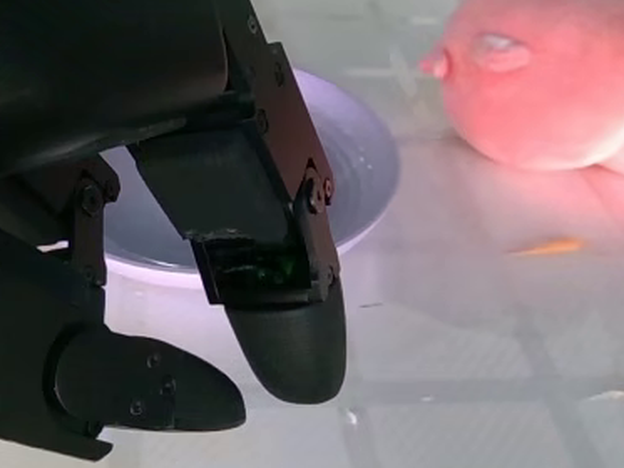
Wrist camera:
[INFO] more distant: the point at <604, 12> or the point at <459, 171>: The point at <459, 171>
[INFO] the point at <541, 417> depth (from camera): 28.1 cm
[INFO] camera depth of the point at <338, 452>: 25.3 cm
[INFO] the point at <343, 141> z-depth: 37.7 cm
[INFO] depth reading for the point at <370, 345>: 29.6 cm
